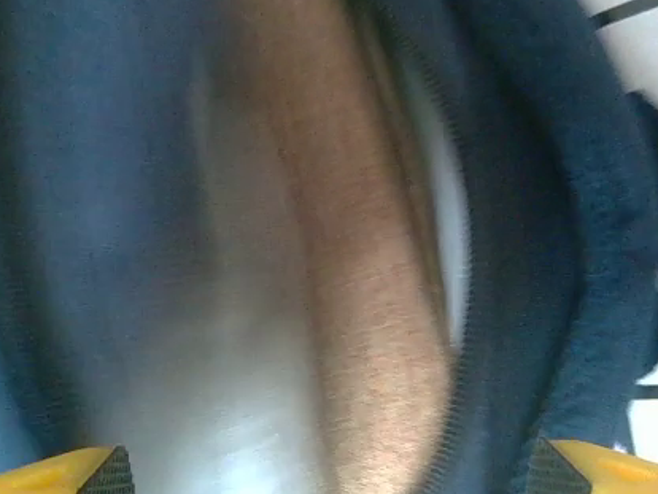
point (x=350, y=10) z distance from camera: 151 mm
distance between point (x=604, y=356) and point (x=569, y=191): 37 mm
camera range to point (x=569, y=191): 138 mm
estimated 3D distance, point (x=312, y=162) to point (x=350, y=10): 38 mm
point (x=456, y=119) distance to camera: 136 mm
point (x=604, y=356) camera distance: 137 mm
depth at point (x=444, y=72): 139 mm
